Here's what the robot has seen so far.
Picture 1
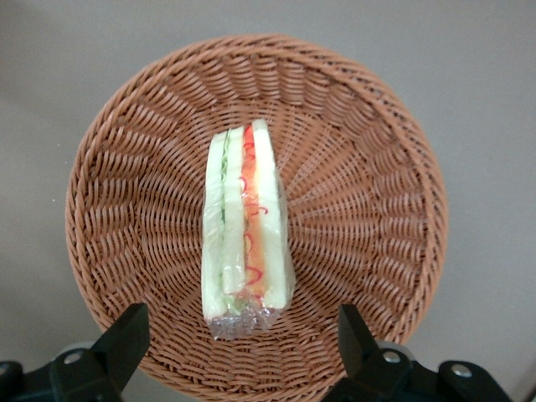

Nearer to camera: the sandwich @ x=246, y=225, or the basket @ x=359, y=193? The sandwich.
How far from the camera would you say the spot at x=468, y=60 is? 0.273 m.
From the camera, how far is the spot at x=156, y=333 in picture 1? 0.283 m.
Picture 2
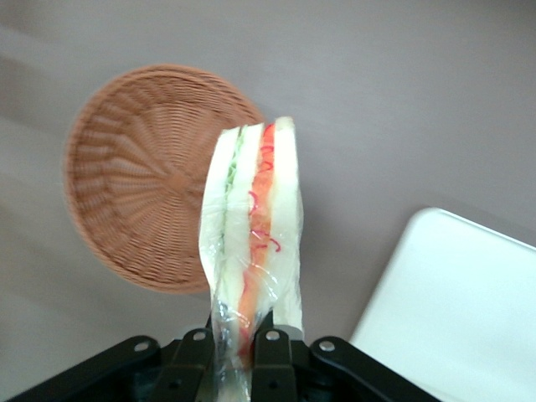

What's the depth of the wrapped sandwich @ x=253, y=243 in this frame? 0.138 m.
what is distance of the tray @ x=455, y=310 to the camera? 0.456 m.
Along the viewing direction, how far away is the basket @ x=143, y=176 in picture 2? 0.460 m.
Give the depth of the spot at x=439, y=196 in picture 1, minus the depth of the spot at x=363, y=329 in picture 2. -0.242 m.
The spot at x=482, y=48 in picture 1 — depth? 0.271 m.
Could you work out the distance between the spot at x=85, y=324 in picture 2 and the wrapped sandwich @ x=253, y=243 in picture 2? 0.513 m.
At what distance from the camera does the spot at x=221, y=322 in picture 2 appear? 0.127 m.
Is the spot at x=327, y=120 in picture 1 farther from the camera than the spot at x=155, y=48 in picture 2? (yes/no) No.
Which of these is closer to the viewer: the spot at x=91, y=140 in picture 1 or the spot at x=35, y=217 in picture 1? The spot at x=91, y=140 in picture 1.
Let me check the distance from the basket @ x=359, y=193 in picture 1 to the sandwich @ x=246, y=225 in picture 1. 0.124 m.
